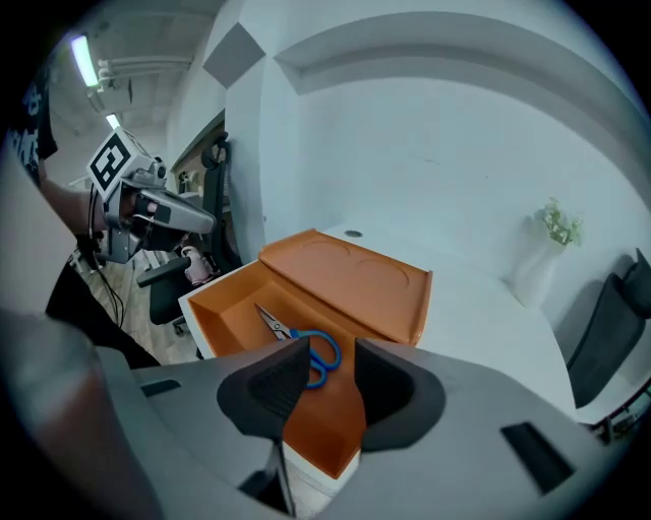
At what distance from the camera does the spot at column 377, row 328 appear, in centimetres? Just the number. 15.6
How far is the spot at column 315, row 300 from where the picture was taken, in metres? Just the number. 0.221
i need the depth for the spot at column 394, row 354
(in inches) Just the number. 2.8
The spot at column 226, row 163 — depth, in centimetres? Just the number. 72.0
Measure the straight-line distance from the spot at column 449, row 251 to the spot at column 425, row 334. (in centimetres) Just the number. 41.0
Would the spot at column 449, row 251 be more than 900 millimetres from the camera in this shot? no
